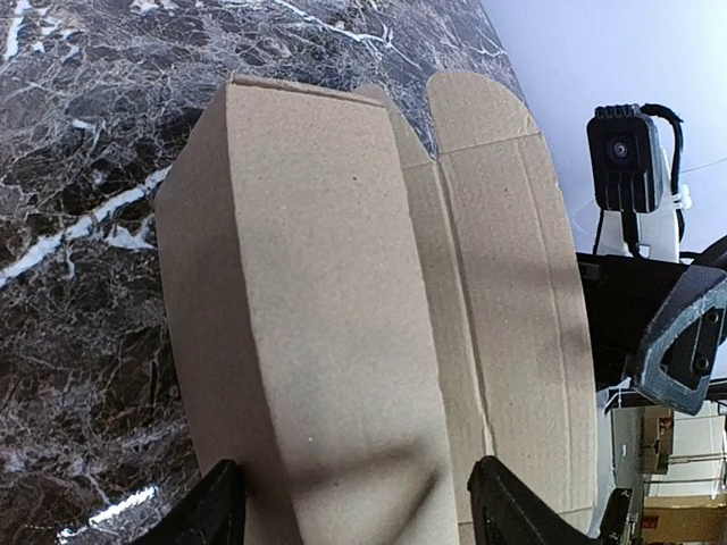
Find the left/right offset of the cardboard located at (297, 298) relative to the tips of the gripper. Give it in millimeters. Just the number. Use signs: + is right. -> -15
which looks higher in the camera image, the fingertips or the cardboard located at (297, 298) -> the cardboard located at (297, 298)
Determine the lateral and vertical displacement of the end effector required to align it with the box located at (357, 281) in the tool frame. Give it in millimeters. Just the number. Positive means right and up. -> (-2, 48)
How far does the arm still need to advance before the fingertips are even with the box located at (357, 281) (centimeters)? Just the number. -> 2.1
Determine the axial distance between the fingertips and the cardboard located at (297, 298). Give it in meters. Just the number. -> 0.011
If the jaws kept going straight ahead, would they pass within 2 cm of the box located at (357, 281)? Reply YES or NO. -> NO
